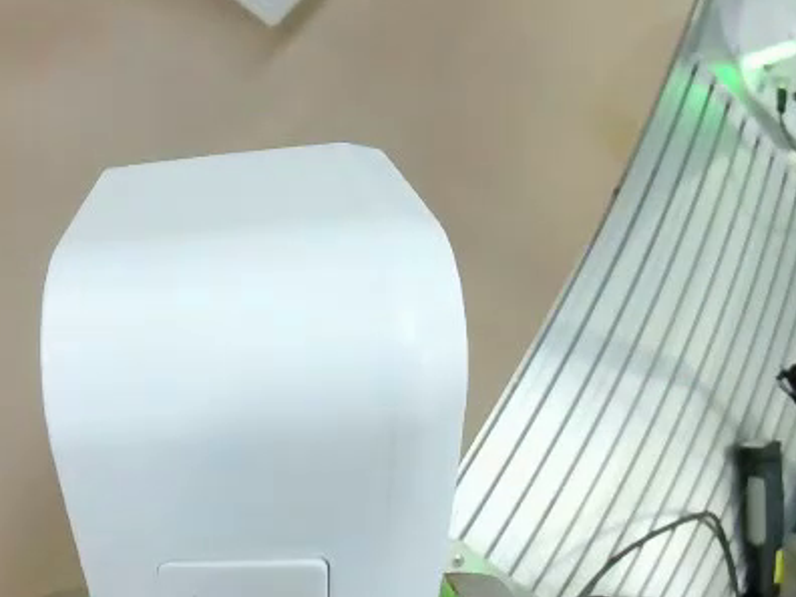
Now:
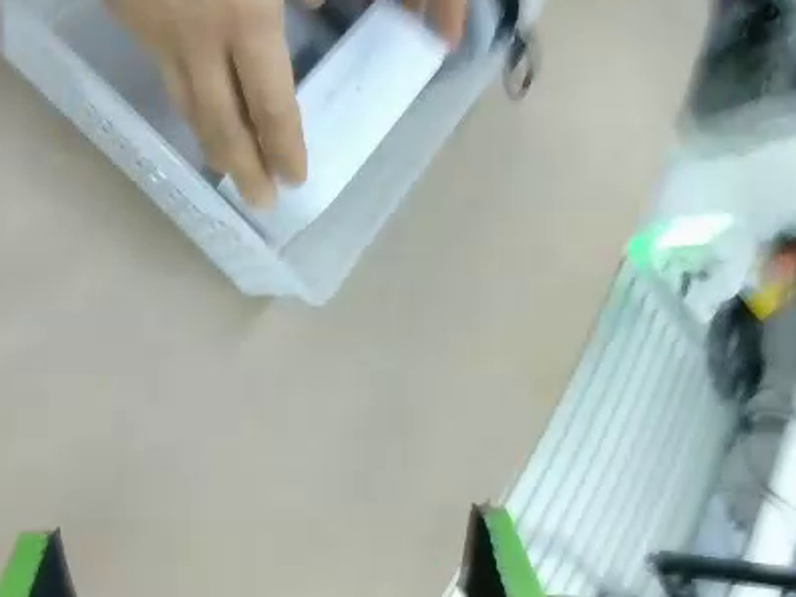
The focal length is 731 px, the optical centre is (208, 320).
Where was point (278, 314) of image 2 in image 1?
[312, 48]
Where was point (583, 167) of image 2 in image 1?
out of view
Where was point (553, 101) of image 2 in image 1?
out of view
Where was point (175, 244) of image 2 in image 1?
out of view
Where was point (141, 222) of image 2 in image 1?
out of view
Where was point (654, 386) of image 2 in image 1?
[770, 215]
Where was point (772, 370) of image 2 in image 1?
out of view
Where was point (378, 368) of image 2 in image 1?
[425, 102]
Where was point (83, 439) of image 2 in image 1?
[125, 153]
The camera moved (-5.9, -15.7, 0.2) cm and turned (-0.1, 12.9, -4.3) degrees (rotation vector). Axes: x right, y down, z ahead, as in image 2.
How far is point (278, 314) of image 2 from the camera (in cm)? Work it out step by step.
Same point in image 1: (312, 48)
Lens distortion: too large to triangulate
Depth ≈ 41.3 cm
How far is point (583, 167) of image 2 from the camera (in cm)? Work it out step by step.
Same point in image 1: out of view, so can't triangulate
Depth ≈ 53.5 cm
